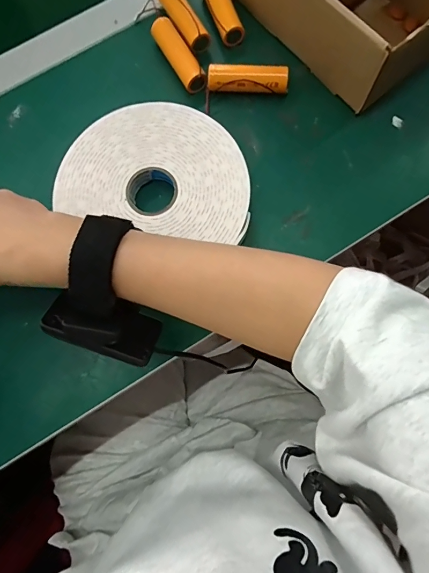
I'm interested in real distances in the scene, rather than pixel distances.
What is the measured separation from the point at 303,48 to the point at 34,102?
25.7 centimetres

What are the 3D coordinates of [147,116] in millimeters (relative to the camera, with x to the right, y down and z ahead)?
(-58, -148, 327)

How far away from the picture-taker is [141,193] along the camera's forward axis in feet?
1.11

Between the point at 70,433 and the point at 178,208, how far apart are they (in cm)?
32.8

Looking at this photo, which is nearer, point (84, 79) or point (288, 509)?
point (288, 509)

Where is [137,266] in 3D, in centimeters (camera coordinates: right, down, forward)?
(-4.2, -1.1, 20.8)

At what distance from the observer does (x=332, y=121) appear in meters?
0.34

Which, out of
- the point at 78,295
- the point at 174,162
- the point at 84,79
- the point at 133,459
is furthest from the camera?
the point at 133,459

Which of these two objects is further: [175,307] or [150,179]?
[150,179]

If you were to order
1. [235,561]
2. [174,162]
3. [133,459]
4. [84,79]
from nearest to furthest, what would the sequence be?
1. [235,561]
2. [174,162]
3. [84,79]
4. [133,459]

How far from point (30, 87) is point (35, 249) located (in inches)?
9.53

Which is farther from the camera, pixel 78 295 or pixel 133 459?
pixel 133 459

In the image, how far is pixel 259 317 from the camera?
20.2 centimetres

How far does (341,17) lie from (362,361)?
0.26 m

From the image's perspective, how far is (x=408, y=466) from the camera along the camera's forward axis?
145 millimetres

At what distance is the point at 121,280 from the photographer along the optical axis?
209 millimetres

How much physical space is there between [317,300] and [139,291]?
98mm

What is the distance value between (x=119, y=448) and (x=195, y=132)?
0.35m

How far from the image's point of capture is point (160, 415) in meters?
0.45

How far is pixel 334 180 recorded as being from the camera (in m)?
0.33

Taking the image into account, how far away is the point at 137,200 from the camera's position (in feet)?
1.11

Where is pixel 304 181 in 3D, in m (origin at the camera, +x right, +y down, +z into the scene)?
(0.080, -0.094, 0.330)

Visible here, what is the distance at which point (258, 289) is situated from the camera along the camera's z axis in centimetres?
19.9
